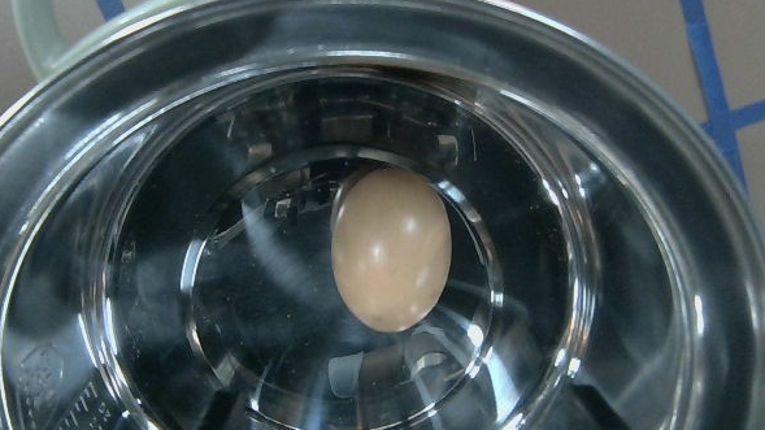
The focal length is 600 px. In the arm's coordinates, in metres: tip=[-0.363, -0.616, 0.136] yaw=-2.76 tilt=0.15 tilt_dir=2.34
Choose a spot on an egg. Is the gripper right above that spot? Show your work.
Egg: pixel (391, 226)
Going straight down, the gripper lands at: (372, 288)
Error right in the picture ≈ 0.008 m
Error up in the picture ≈ 0.025 m
Picture right, in the arm's axes = (cos(yaw), sin(yaw)) = (cos(-2.76), sin(-2.76)) = (-0.928, -0.372)
Picture up, in the arm's axes = (-sin(yaw), cos(yaw)) = (0.372, -0.928)
Move = error right * picture right + error up * picture up = 0.008 * (-0.928, -0.372) + 0.025 * (0.372, -0.928) = (0.002, -0.026) m
New position = tip + move = (-0.363, -0.616) + (0.002, -0.026) = (-0.361, -0.642) m
Length of the move = sqrt(0.002^2 + (-0.026)^2) = 0.026 m
Lined up (within 0.02 m)? 0.026 >= 0.02, so no
